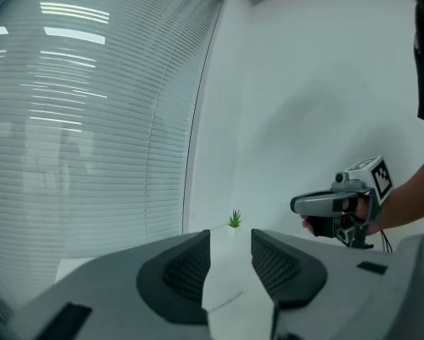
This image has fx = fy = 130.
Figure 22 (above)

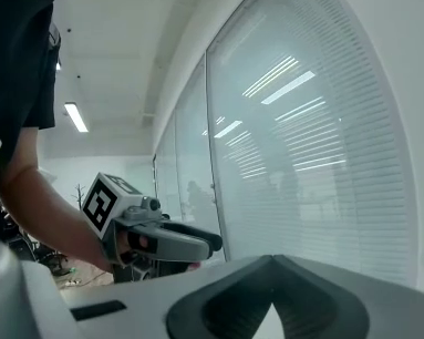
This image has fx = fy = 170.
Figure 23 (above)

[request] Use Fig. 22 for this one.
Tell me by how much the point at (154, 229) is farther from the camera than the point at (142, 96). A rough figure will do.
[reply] 0.10m
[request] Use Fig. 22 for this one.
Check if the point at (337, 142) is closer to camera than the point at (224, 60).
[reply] yes
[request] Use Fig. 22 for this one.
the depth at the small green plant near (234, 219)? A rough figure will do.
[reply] 0.62m
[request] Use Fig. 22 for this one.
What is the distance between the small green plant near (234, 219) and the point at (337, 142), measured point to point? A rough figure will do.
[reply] 0.59m
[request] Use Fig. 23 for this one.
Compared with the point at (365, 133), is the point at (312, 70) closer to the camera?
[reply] no
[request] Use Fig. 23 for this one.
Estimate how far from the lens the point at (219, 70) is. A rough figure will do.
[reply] 1.14m
